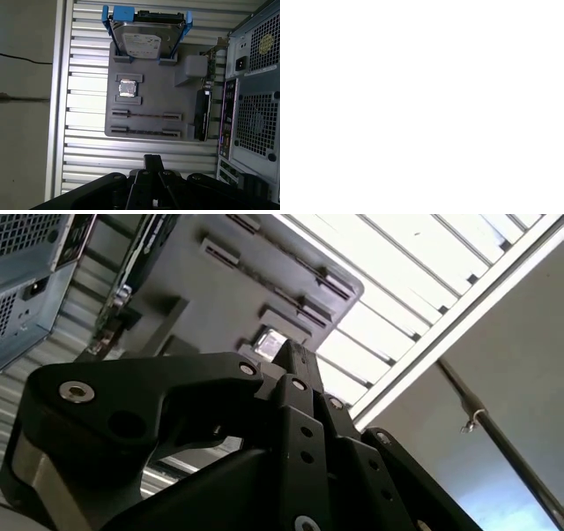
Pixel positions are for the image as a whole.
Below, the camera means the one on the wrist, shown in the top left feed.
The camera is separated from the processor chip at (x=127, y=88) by 0.36m.
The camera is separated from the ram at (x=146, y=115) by 0.37m.
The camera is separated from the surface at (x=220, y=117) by 0.38m.
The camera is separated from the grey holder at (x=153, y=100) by 0.37m.
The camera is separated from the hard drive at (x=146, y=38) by 0.27m.
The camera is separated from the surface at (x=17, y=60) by 1.17m.
